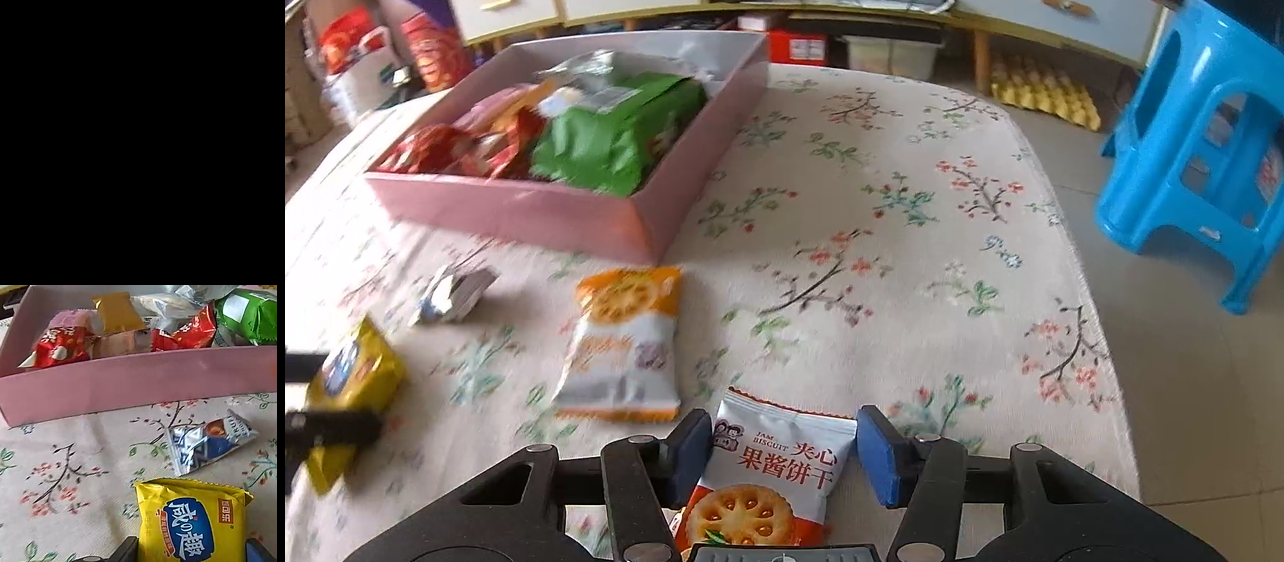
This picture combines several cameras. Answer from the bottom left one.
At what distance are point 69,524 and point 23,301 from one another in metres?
0.24

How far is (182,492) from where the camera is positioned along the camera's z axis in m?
0.15

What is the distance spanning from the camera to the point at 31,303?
328 millimetres

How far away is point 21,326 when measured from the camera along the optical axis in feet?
0.94

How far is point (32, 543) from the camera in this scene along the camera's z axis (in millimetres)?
164

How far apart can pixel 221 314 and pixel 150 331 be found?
6.7 cm

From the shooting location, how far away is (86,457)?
20.5 centimetres

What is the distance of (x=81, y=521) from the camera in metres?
0.17

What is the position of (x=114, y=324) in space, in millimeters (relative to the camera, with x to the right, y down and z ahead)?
(-23, -88, 275)

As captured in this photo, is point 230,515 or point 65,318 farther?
point 65,318

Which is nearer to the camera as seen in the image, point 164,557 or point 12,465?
point 164,557

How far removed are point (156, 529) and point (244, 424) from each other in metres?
0.09

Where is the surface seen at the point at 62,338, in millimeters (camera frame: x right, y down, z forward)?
(-55, -61, 218)

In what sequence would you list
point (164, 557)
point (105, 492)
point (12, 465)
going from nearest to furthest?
1. point (164, 557)
2. point (105, 492)
3. point (12, 465)

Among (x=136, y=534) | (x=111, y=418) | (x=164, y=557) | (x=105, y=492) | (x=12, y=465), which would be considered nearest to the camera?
(x=164, y=557)

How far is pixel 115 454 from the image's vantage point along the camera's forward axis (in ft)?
0.68

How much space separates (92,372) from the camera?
0.21 m

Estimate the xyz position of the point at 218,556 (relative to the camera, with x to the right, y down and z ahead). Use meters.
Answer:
(0.034, 0.058, 0.129)

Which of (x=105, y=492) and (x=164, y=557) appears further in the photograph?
(x=105, y=492)

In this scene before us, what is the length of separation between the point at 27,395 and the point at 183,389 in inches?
4.42

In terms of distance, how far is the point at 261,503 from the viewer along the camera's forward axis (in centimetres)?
17.3

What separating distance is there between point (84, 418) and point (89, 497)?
69mm

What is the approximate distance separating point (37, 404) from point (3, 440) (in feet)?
0.13
